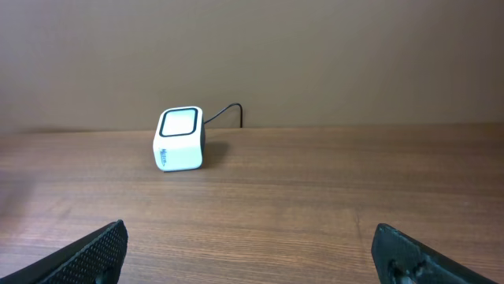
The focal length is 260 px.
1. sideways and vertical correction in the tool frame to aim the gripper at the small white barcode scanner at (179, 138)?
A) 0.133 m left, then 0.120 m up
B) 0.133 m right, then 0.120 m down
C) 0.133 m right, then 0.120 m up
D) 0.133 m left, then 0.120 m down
D
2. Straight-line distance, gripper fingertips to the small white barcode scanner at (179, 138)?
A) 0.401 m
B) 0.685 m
A
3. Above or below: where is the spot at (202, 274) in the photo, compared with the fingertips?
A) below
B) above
A
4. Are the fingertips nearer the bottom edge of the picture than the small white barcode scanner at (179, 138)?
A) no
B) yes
B
